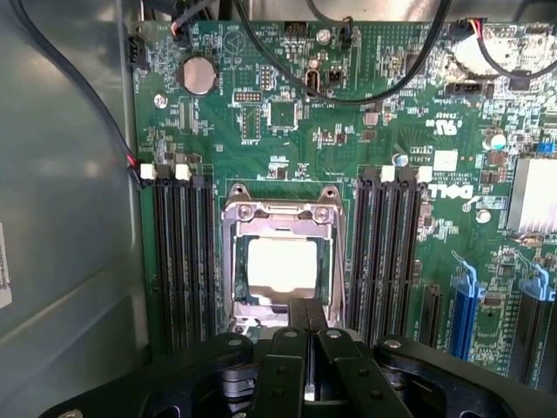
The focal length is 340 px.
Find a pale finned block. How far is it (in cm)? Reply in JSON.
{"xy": [532, 196], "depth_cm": 19.0}
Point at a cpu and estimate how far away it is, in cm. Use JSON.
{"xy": [280, 266], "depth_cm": 21.1}
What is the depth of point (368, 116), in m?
0.195
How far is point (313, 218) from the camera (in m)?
0.205
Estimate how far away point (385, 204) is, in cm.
20.4
